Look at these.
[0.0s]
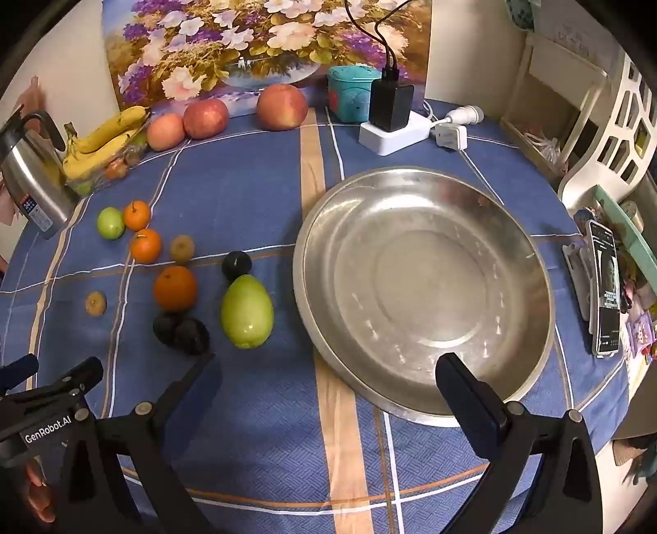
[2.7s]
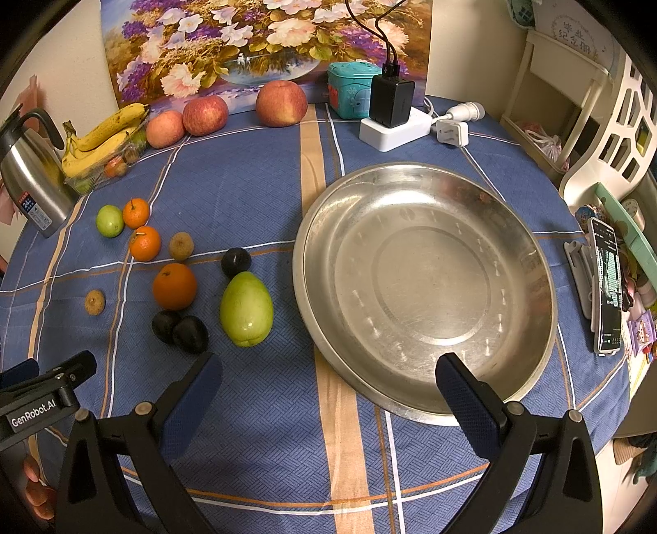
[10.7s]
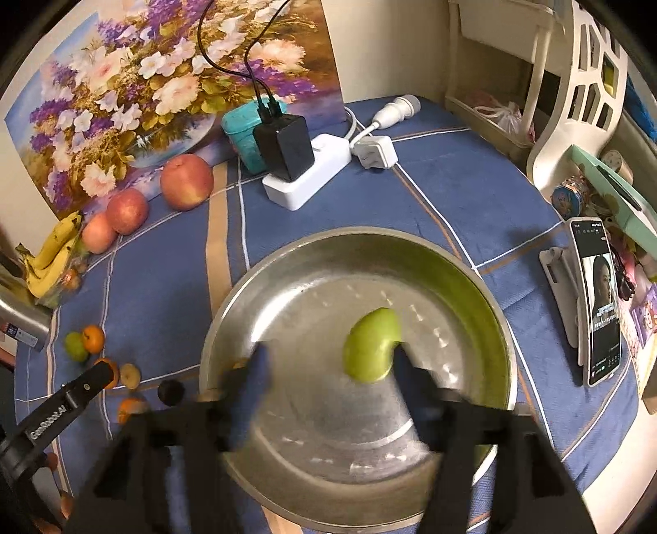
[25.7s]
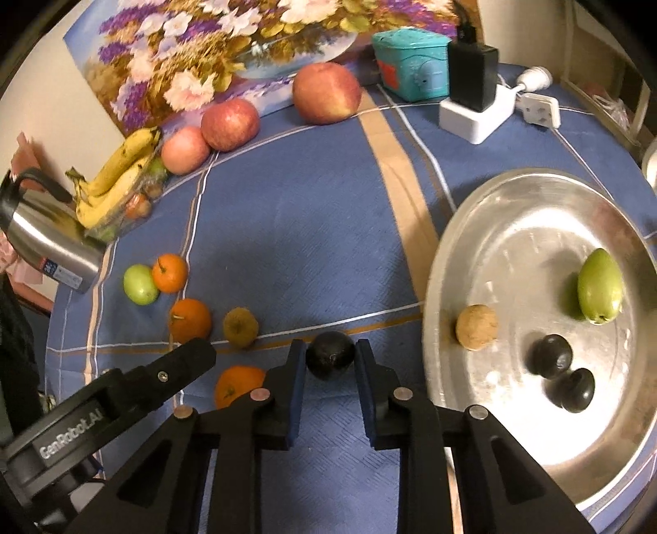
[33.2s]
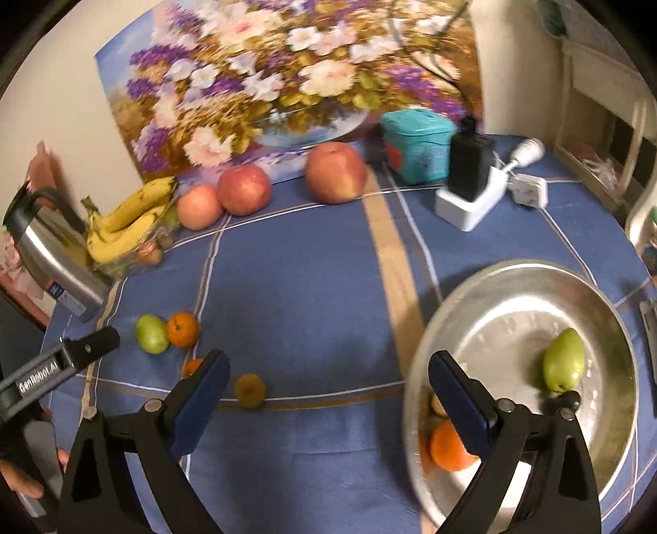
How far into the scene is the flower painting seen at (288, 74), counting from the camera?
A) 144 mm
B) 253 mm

B) 253 mm

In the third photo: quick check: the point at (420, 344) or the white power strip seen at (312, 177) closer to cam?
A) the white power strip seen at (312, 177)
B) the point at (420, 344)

B) the point at (420, 344)

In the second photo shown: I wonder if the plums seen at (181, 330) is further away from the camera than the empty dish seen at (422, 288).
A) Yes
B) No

B) No

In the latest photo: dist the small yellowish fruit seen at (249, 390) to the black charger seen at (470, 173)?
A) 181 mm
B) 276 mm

B) 276 mm

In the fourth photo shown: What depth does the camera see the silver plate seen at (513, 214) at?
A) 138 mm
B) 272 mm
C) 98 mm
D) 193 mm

A) 138 mm

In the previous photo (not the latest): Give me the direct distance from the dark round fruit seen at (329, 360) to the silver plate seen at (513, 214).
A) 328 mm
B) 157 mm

B) 157 mm

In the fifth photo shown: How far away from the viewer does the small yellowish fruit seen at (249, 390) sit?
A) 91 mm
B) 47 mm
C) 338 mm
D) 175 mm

D) 175 mm

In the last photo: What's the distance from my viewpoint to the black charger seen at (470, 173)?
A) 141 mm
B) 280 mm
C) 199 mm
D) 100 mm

C) 199 mm

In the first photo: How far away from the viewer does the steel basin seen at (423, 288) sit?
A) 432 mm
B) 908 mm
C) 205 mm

C) 205 mm

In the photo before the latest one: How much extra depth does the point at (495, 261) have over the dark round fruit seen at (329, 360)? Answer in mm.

24 mm

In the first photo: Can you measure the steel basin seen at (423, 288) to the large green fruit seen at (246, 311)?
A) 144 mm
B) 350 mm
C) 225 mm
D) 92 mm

A) 144 mm

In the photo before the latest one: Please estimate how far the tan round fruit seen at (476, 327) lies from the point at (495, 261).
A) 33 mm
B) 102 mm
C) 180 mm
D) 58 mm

D) 58 mm

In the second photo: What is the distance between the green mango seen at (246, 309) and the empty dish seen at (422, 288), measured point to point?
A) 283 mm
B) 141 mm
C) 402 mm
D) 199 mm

B) 141 mm

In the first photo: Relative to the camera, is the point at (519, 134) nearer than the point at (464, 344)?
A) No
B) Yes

A) No

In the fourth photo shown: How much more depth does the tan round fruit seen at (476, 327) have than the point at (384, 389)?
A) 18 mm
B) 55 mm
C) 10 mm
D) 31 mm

D) 31 mm

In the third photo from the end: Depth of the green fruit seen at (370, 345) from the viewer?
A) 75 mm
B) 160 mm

B) 160 mm

